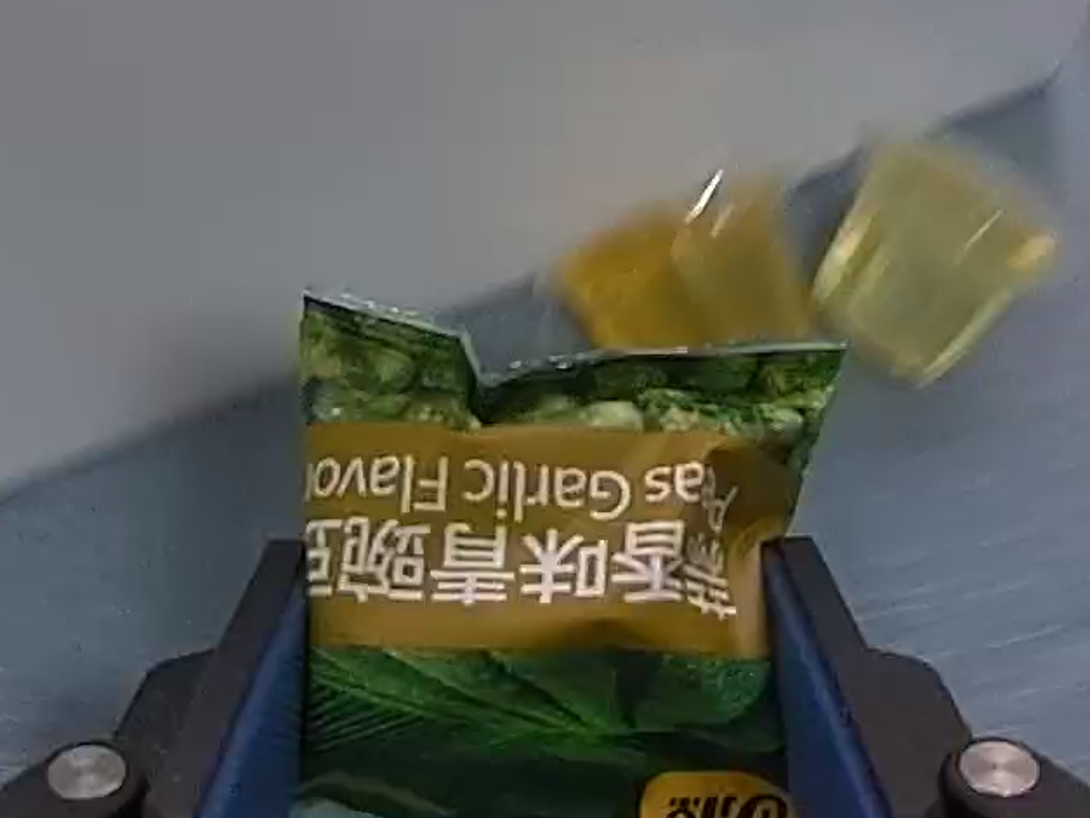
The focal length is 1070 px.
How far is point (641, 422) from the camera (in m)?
0.117
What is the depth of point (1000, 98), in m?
0.245
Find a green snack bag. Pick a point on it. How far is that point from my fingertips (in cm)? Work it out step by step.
Where the fingertips would meet: at (543, 567), depth ≈ 13.1 cm
Green snack bag: at (538, 699), depth ≈ 10.2 cm
Ahead = object depth - fingertip depth = 10.2 - 13.1 = -2.9 cm
Right of the fingertips ≈ 0.0 cm
Down from the fingertips ≈ 0.6 cm
Total distance = sqrt(ahead^2 + right^2 + down^2) = sqrt((-2.9)^2 + 0.0^2 + 0.6^2) = 3.0 cm
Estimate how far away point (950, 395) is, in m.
0.187
